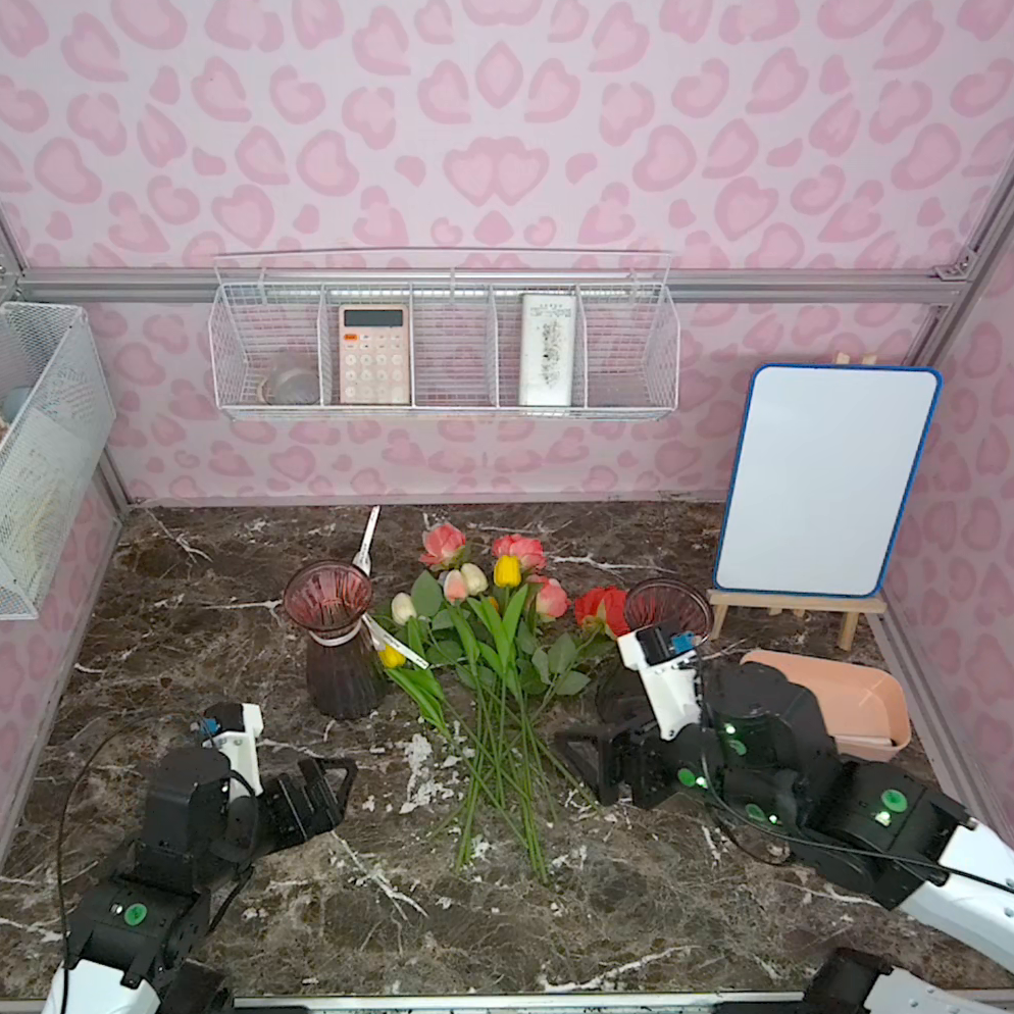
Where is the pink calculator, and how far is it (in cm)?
(373, 339), 95.8 cm
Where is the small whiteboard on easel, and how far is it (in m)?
(815, 516), 0.956 m
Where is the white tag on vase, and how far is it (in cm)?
(396, 646), 94.9 cm
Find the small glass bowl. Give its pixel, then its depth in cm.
(298, 386), 96.9 cm
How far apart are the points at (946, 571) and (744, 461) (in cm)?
37.6
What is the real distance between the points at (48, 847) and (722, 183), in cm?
110.6
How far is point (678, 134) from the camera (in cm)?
86.3
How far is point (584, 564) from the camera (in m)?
1.15
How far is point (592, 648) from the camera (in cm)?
102.0
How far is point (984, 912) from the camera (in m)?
0.46
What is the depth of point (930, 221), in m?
0.93
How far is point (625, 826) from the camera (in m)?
0.89
